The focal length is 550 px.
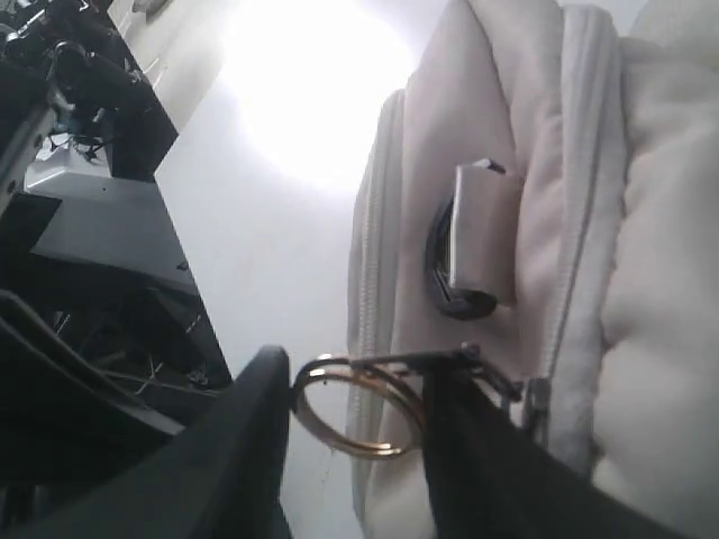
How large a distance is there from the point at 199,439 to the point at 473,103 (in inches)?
5.50

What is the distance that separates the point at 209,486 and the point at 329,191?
42.4 cm

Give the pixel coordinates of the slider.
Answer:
(534, 405)

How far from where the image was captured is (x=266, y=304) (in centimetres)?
48.2

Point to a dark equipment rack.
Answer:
(79,225)

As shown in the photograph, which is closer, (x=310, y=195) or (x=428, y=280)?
(x=428, y=280)

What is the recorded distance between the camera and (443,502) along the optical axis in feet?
0.30

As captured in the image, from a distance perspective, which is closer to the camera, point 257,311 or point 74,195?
point 257,311

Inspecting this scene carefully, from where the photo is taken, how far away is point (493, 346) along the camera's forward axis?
0.493 feet

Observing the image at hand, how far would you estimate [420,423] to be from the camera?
4.17 inches

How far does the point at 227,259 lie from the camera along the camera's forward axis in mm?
557

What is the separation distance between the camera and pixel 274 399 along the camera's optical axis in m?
0.09

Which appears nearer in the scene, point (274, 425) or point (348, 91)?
point (274, 425)

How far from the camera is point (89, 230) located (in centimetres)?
137.3

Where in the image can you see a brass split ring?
(360, 427)

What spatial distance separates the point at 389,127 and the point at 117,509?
157 mm

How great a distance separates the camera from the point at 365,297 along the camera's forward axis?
0.17 m

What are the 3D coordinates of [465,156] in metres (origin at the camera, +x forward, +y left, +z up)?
(0.175, -0.034, 0.028)

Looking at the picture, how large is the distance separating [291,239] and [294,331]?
0.09 meters

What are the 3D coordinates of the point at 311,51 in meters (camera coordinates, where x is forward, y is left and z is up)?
(0.605, 0.051, 0.211)
